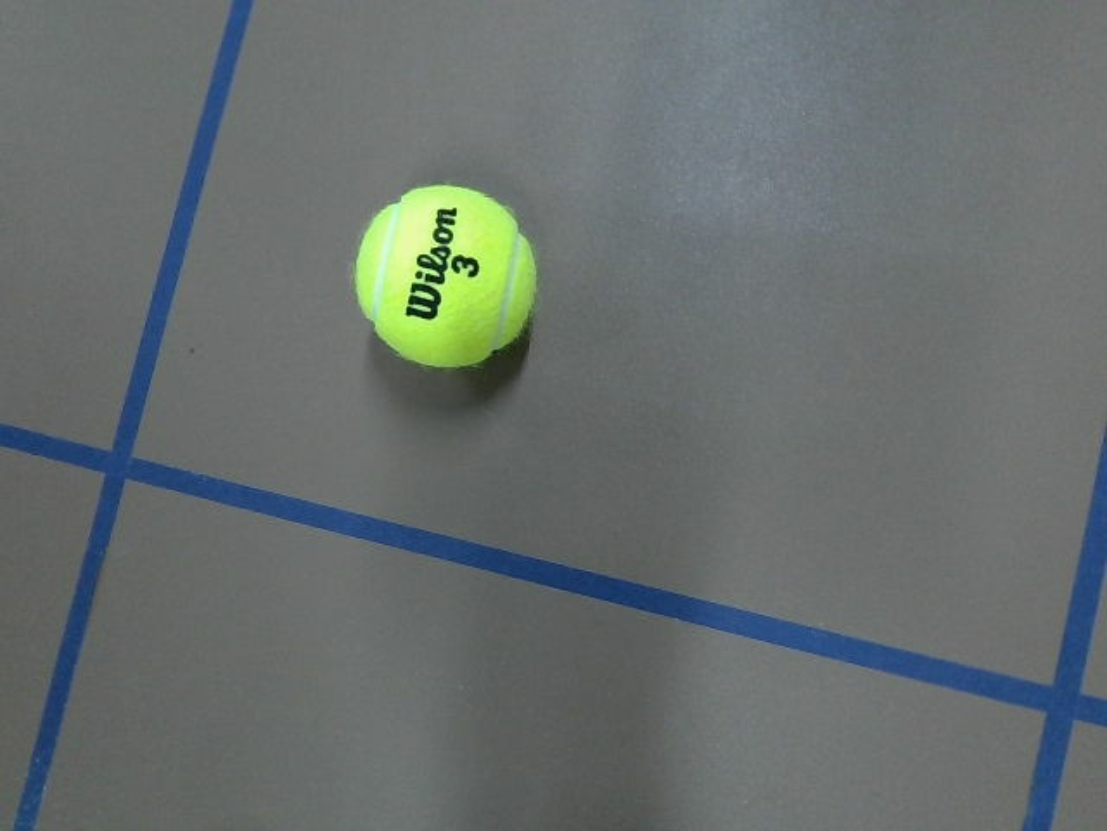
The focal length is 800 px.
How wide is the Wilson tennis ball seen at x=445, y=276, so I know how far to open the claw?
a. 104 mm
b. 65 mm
b

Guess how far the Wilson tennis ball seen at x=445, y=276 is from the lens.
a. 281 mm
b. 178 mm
a

